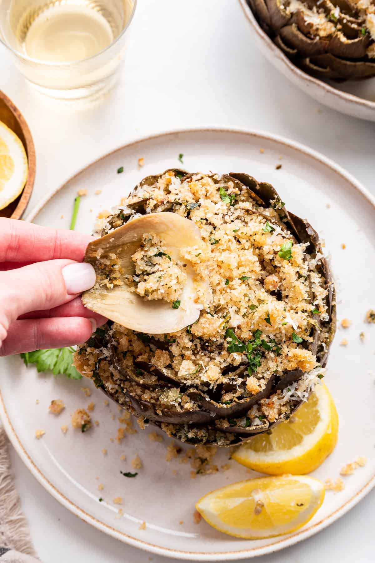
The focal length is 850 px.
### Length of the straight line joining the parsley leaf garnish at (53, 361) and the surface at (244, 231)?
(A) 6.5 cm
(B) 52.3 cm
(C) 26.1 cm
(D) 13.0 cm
(D)

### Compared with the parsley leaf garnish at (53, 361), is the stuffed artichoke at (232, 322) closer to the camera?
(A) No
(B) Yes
(B)

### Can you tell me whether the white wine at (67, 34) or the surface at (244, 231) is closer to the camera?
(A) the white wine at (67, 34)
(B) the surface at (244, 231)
(B)

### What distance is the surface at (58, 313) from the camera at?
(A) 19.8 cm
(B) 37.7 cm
(B)

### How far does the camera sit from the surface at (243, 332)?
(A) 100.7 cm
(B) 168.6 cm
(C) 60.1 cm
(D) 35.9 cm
(D)

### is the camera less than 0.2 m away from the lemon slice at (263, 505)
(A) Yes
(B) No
(B)

